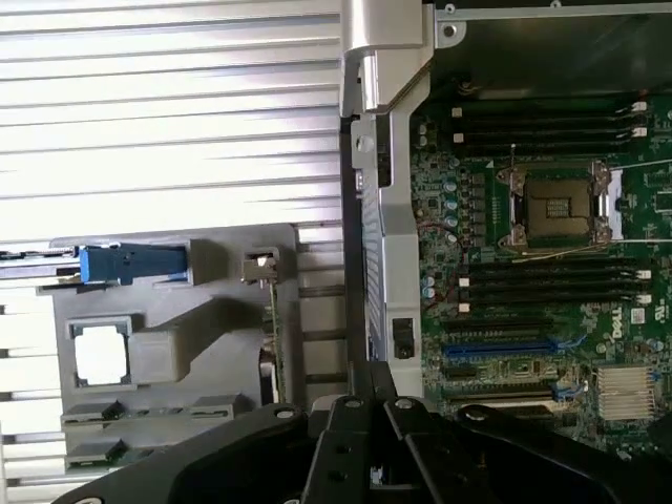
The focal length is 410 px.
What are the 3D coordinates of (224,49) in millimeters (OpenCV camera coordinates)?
(-97, -181, 358)

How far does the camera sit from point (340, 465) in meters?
0.079

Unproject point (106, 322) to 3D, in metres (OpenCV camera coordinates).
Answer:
(-0.195, 0.056, 0.350)

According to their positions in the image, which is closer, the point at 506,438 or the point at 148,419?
the point at 506,438

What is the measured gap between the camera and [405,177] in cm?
21.0

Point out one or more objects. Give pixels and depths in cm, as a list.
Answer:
- open CPU socket (557,206): 34.4 cm

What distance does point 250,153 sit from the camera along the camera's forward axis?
1.189ft

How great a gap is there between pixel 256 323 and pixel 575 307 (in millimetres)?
275

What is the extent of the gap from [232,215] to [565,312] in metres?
0.300

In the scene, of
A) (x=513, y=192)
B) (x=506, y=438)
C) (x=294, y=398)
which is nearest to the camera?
(x=506, y=438)

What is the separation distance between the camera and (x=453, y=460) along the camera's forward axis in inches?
3.16

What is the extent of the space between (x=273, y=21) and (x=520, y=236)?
28.2 cm

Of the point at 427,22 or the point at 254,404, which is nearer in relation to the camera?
the point at 427,22

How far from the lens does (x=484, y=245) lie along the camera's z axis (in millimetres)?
345

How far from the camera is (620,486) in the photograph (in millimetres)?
76

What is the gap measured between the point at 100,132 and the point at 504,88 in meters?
0.347

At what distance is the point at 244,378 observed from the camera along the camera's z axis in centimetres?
36.2

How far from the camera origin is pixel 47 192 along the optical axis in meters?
0.364
